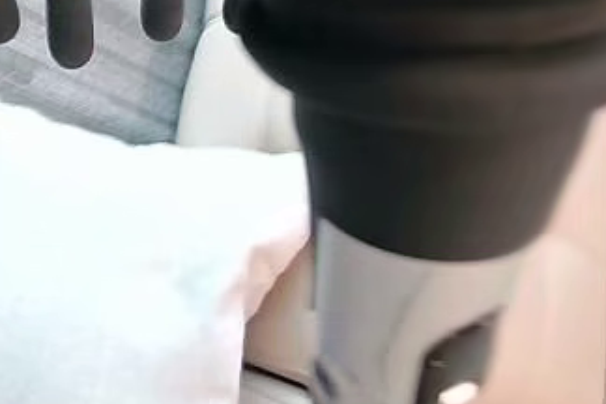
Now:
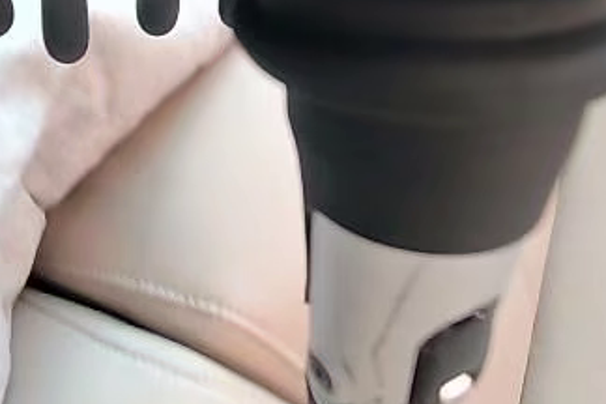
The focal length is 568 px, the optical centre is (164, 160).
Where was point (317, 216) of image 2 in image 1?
on the gripper
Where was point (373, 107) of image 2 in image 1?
on the gripper
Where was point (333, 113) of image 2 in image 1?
on the gripper
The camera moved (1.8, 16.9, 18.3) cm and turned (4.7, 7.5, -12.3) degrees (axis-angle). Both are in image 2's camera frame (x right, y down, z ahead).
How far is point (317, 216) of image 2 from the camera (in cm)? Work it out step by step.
In image 1: it moves with the camera, so can't triangulate
Depth ≈ 7.3 cm
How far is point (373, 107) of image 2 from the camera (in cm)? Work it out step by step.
In image 1: it moves with the camera, so can't triangulate
Depth ≈ 6.1 cm
